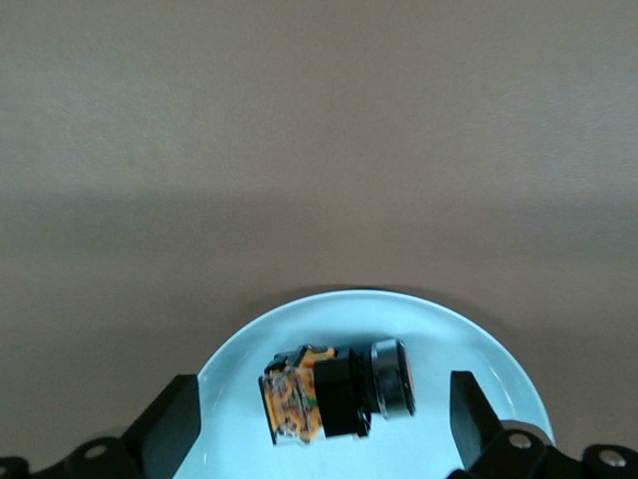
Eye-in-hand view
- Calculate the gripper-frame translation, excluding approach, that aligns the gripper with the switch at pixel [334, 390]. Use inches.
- Right by 0.1 inches, then down by 0.6 inches.
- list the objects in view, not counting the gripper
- a plate and a push-button style switch
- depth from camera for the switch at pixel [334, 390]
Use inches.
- Approximately 7.3 inches.
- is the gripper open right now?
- Yes, its fingers are spread apart.
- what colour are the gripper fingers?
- black
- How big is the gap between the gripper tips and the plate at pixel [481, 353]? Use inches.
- Approximately 3.3 inches.
